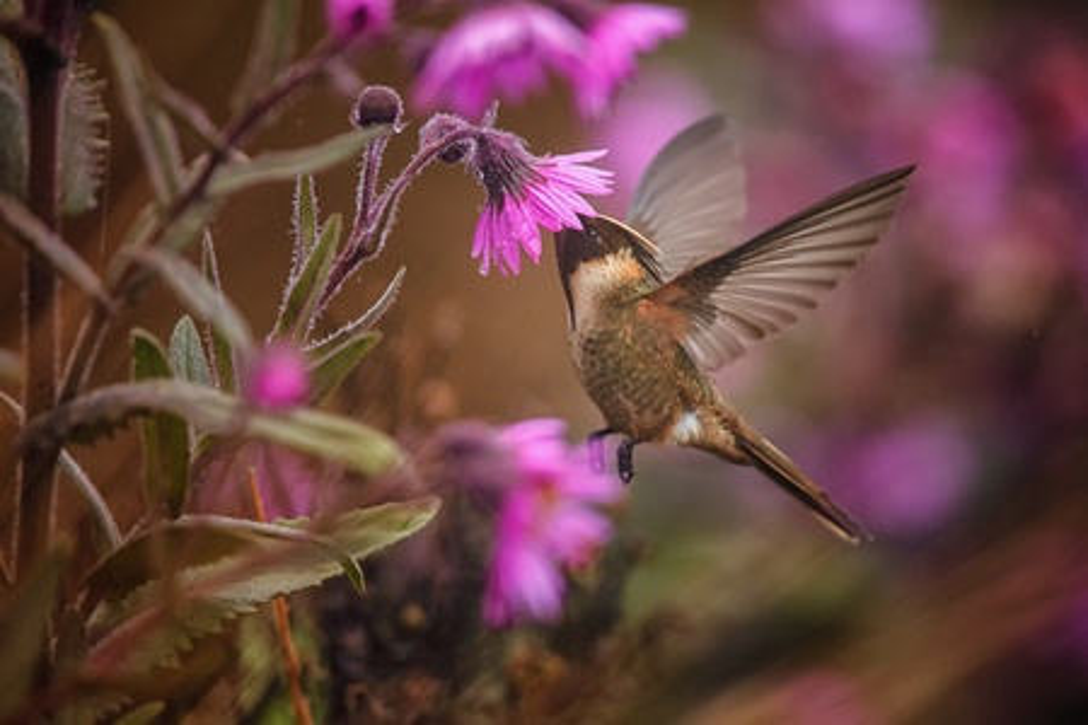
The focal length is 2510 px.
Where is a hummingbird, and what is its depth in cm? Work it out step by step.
Location: (702, 300)
Edges: (629, 479), (736, 141)
Apparent span = sqrt((736 - 629)^2 + (479 - 141)^2) = 355 px
True span: about 9.3 cm
Depth = focal length * true span / apparent span = 2510 * 9.3 / 355 = 65.8 cm
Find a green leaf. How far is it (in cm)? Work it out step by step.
Location: (218, 419)
Edges: (30, 424), (397, 448)
Apparent span = sqrt((397 - 30)^2 + (448 - 424)^2) = 368 px
True span: about 7.2 cm
Depth = focal length * true span / apparent span = 2510 * 7.2 / 368 = 49.1 cm
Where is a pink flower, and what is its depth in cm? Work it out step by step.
Location: (545, 523)
Edges: (523, 617), (562, 424)
Apparent span = sqrt((562 - 523)^2 + (617 - 424)^2) = 197 px
True span: about 4.2 cm
Depth = focal length * true span / apparent span = 2510 * 4.2 / 197 = 53.5 cm
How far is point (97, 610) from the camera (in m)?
0.549
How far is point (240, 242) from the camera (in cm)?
72.3
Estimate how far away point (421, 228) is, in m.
0.814
